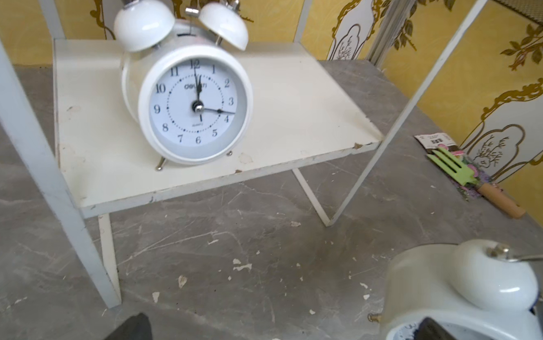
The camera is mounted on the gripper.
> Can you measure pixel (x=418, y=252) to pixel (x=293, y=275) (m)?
0.206
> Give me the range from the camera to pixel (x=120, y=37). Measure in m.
0.149
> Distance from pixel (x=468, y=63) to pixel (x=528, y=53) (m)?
0.114
